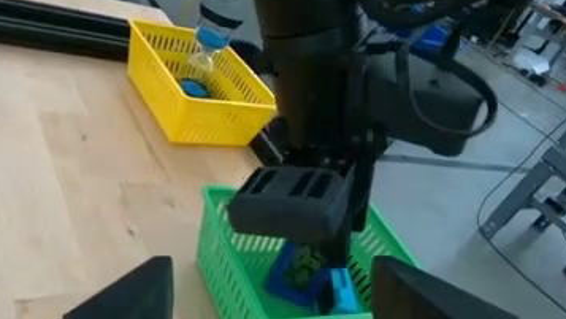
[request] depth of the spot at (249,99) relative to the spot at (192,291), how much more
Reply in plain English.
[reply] 20.0 cm, approximately.
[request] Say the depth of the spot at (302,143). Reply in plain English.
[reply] Roughly 29.9 cm.
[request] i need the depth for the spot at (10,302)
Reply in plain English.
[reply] Close to 26.4 cm.
